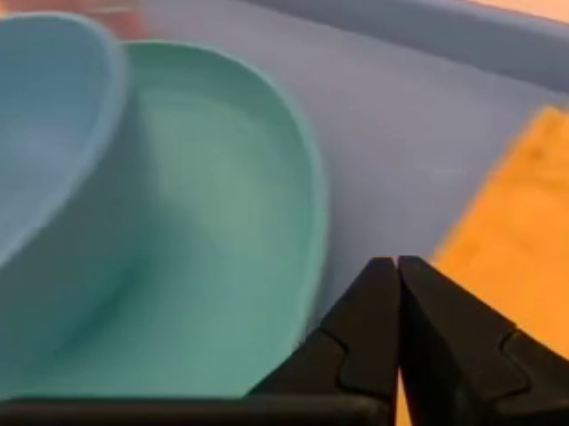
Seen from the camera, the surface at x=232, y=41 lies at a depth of 33.4 centimetres.
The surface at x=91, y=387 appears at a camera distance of 21.0 centimetres.
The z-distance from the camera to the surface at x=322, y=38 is 31.0 centimetres.
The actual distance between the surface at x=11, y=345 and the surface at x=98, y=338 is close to 4.1 centimetres.
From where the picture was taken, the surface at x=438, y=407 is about 7.6 centimetres away.
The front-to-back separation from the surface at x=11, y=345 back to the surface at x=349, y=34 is 12.1 centimetres.
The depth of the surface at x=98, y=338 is 22.1 centimetres.
